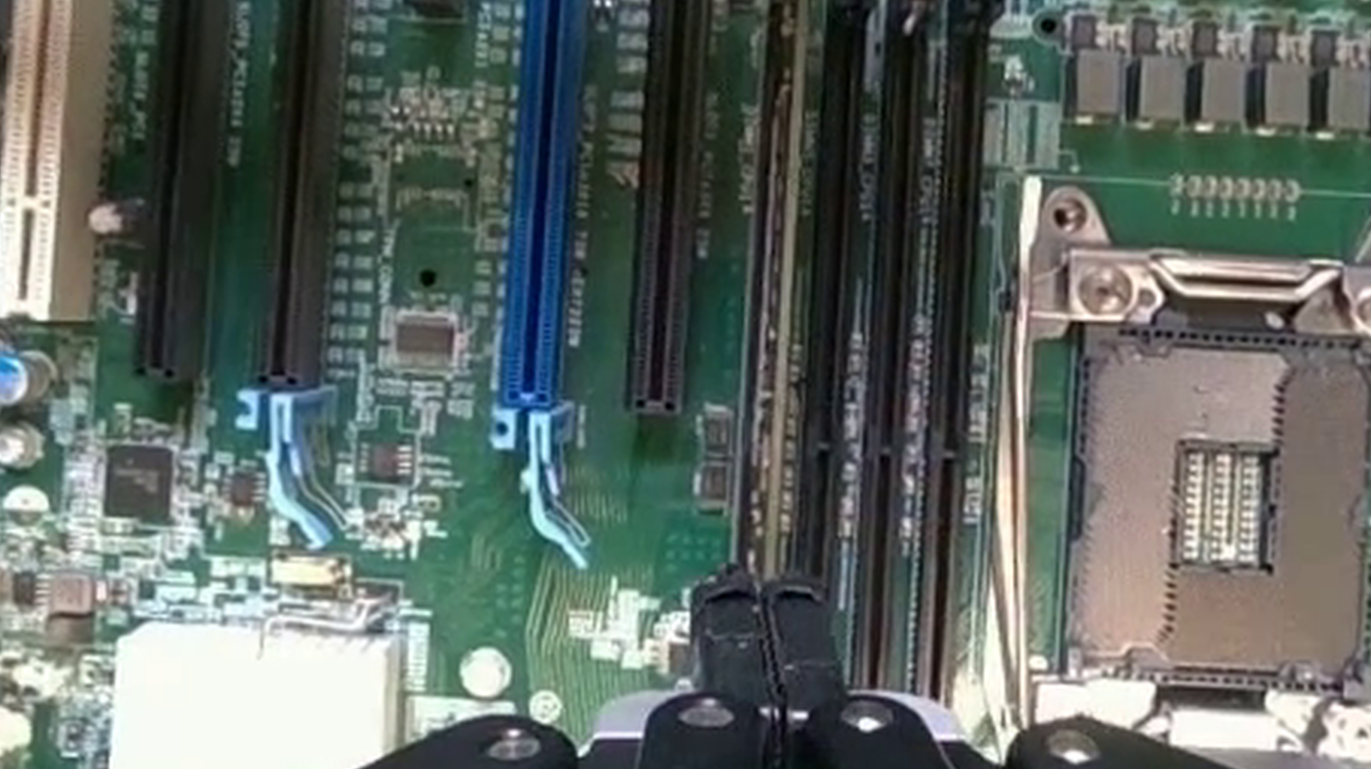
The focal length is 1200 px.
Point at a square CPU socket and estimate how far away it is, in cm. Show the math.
Position in the image: (1221, 573)
Edges: (1216, 682), (1230, 334)
Span in pixels = sqrt((1230 - 1216)**2 + (682 - 334)**2) = 348 px
Actual span ~ 5.7 cm
Distance from the camera = focal length * actual span / span in pixels = 1200 * 5.7 / 348 = 19.7 cm
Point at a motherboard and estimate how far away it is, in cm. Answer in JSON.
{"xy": [582, 128], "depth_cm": 20.2}
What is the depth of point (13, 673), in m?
0.201
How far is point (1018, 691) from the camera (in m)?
0.194
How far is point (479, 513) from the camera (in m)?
0.201
